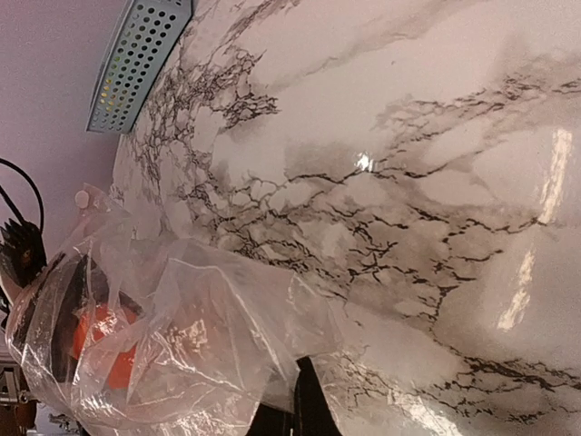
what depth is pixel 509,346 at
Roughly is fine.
Around 8 centimeters.
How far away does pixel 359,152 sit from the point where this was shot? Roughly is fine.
Around 13 centimeters.
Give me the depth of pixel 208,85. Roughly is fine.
Around 27 centimeters.
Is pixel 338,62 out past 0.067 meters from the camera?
Yes.
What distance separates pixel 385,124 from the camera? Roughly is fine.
Around 12 centimeters.
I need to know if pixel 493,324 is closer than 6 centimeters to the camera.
No.
